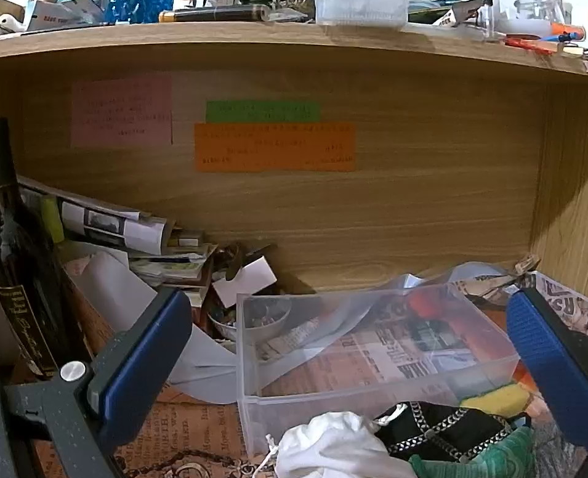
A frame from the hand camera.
Tell me the distance between the camera and the green cloth at column 472, row 470. Answer in a sentence.
The green cloth at column 472, row 470 sits 19.6 cm from the camera.
how far between the white pouch at column 342, row 457 and pixel column 420, row 142
Answer in a sentence.
Going straight from the white pouch at column 342, row 457 to pixel column 420, row 142 covers 41.2 cm.
distance from camera to pixel column 303, row 7? Answer in a sentence.
Measured from the camera, pixel column 303, row 7 is 25.4 cm away.
Where along the depth axis is the shelf at column 286, row 38, counting from the camera? Answer in a sentence.
The picture puts the shelf at column 286, row 38 at a depth of 23.1 cm.
which one is more distant the white pouch at column 342, row 457 or the yellow sponge at column 497, row 398
Answer in a sentence.
Given the white pouch at column 342, row 457 and the yellow sponge at column 497, row 398, the farther one from the lens is the yellow sponge.
please estimate depth for pixel column 348, row 285
Answer in a sentence.
The distance between the lens and pixel column 348, row 285 is 54.7 cm.
Of the two, pixel column 161, row 327 and pixel column 420, row 142, which is closest to the camera? Answer in a sentence.
The nearer to the camera, of pixel column 161, row 327 and pixel column 420, row 142, is pixel column 161, row 327.
Give me the range from the camera to pixel column 138, row 267. Answer in a sentence.
The depth of pixel column 138, row 267 is 37.3 cm.
